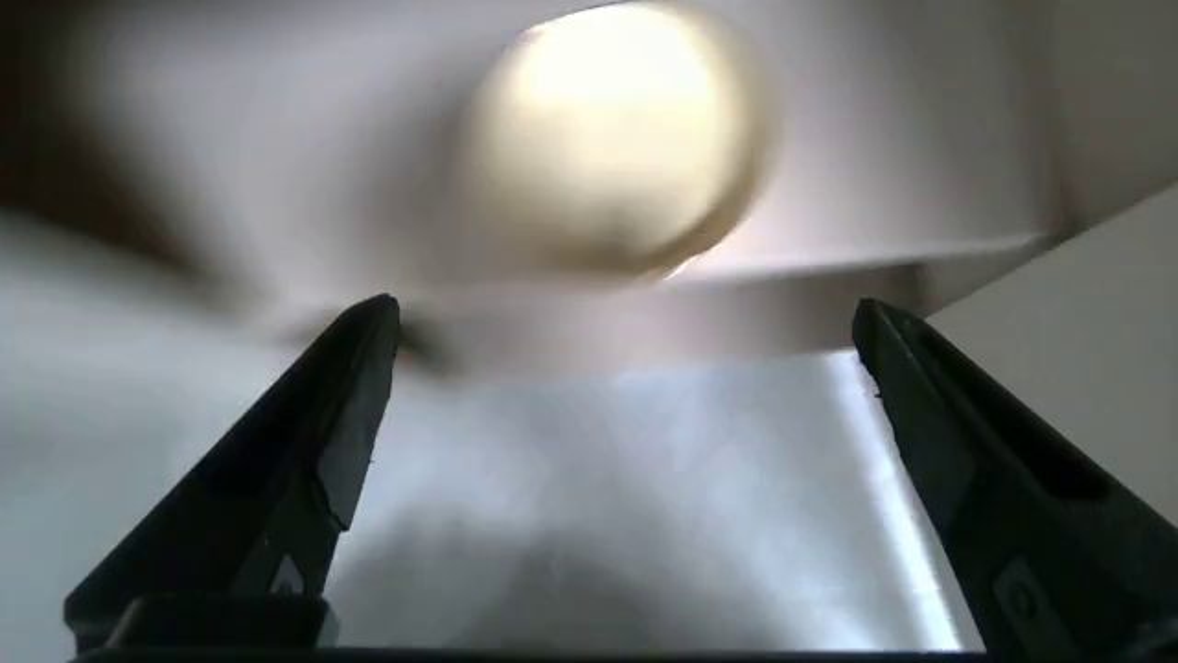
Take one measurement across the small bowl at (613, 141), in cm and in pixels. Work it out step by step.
Real span ≈ 14.8 cm
Edges: (462, 141), (762, 141)
Apparent span = 762 − 462 = 300 px
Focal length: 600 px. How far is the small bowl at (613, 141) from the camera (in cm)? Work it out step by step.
Depth = focal length × real span ÷ apparent span = 600 × 14.8 ÷ 300 = 29.6 cm
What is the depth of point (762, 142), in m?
0.284
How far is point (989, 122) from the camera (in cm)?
27.3
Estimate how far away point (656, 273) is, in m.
0.279
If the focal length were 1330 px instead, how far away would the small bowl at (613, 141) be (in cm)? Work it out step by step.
Depth = focal length × real span ÷ apparent span = 1330 × 14.8 ÷ 300 = 65.6 cm
